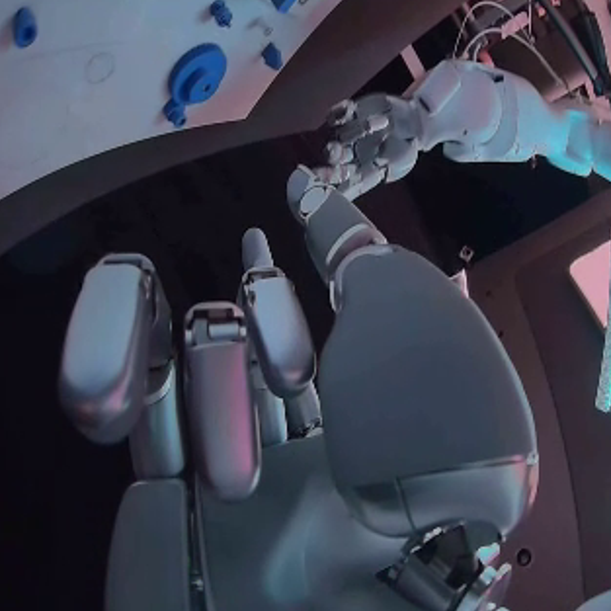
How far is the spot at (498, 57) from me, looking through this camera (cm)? 89.4
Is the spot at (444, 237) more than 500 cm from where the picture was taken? No
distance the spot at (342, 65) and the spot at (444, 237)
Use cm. 266.2
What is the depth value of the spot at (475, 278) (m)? 2.463
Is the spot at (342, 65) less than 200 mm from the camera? No
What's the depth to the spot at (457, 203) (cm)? 249.4
